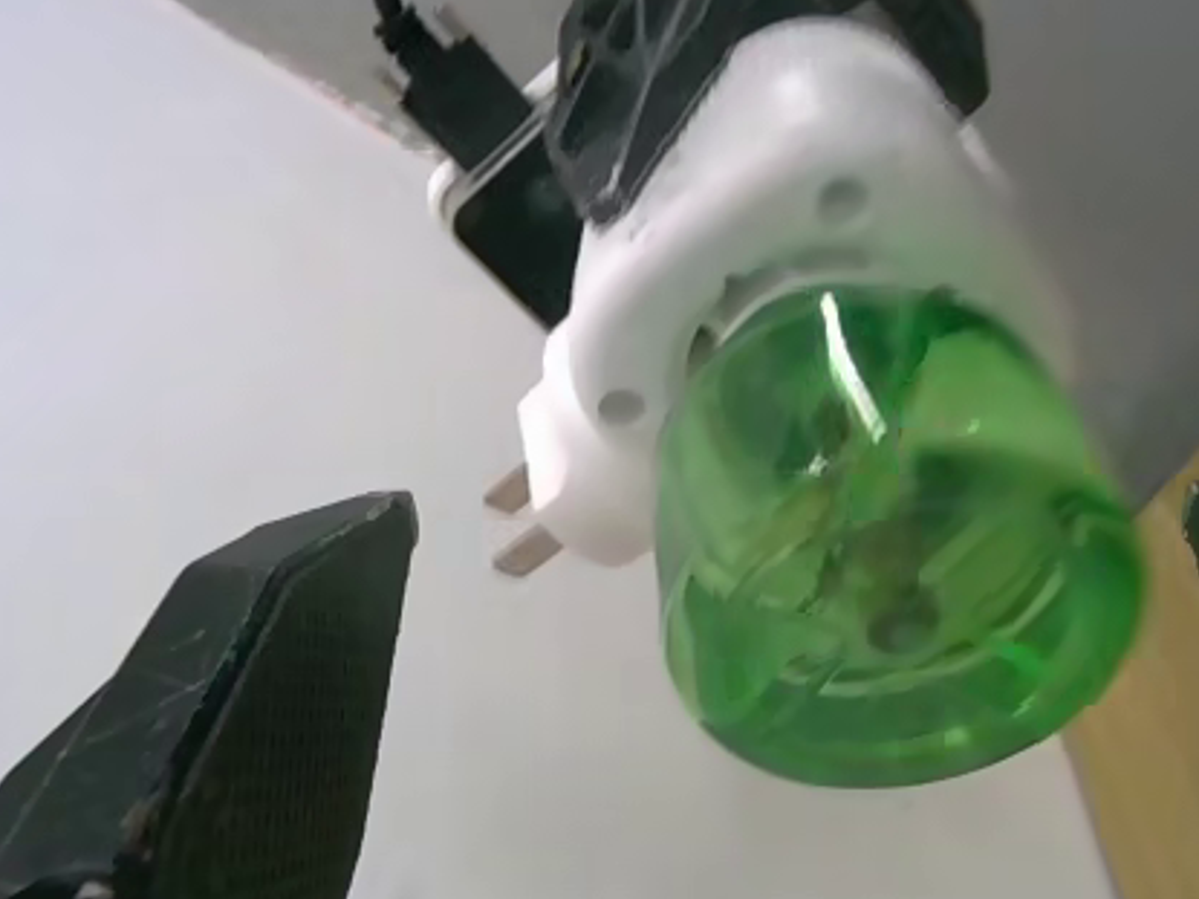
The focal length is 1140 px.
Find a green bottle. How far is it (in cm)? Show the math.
Position in the image: (902, 565)
Edge pixels: (899, 290), (899, 784)
Apparent span = 784 − 290 = 494 px
True span ≈ 5.0 cm
Depth = focal length × true span / apparent span = 1140 × 5.0 / 494 = 11.5 cm
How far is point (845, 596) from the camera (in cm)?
10.7
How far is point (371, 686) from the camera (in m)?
0.089
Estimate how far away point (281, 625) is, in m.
0.072
